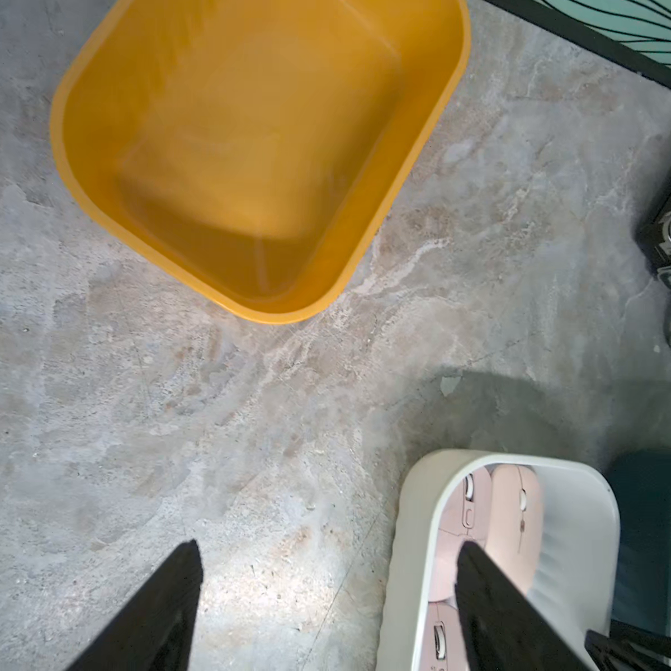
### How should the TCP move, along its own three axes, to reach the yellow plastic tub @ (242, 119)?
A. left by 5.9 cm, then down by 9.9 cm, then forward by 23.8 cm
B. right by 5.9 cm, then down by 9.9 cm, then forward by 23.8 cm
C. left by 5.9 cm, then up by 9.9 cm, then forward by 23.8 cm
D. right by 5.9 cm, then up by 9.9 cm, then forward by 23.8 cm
C.

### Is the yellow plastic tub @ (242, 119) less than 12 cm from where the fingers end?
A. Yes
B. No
B.

